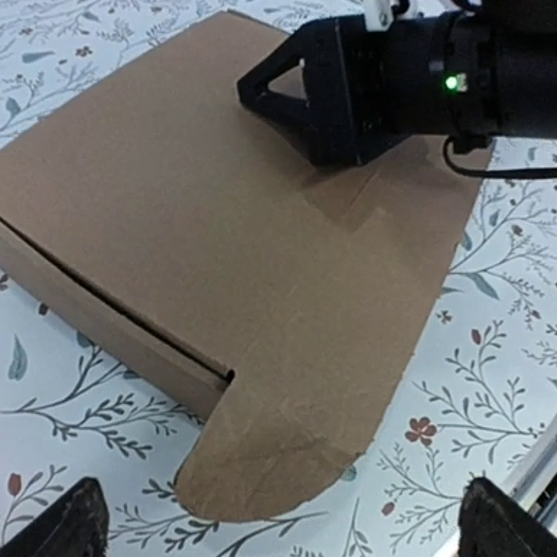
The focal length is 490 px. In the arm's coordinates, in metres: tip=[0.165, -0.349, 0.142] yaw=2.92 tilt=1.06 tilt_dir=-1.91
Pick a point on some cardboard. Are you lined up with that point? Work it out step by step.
Cardboard: at (263, 284)
Going straight down, the gripper lands at: (224, 539)
Error right in the image ≈ 0.006 m
Error up in the image ≈ 0.104 m
Image right, in the arm's axes = (cos(yaw), sin(yaw)) = (cos(2.92), sin(2.92)) = (-0.976, 0.220)
Image up, in the arm's axes = (-sin(yaw), cos(yaw)) = (-0.220, -0.976)
Move = error right × image right + error up × image up = 0.006 × (-0.976, 0.220) + 0.104 × (-0.220, -0.976) = (-0.029, -0.100) m
Target = tip + move = (0.165, -0.349) + (-0.029, -0.100) = (0.136, -0.449) m
Length of the move = √((-0.029)² + (-0.100)²) = 0.104 m
Lined up (within 0.02 m)? 0.104 ≥ 0.02, so no
